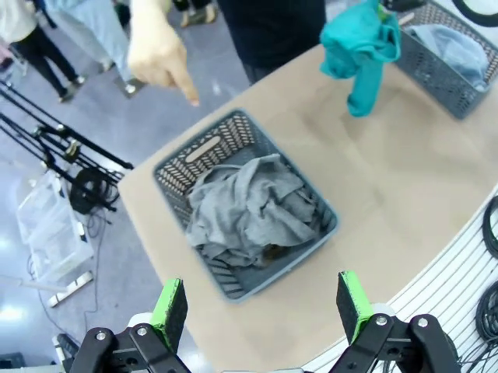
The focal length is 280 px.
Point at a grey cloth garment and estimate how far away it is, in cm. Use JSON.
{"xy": [253, 206], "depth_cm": 40.8}
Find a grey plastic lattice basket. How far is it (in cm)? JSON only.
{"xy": [234, 140], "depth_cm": 59.7}
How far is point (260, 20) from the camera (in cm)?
68.4
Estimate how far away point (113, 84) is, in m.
2.159
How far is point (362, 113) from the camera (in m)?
0.529
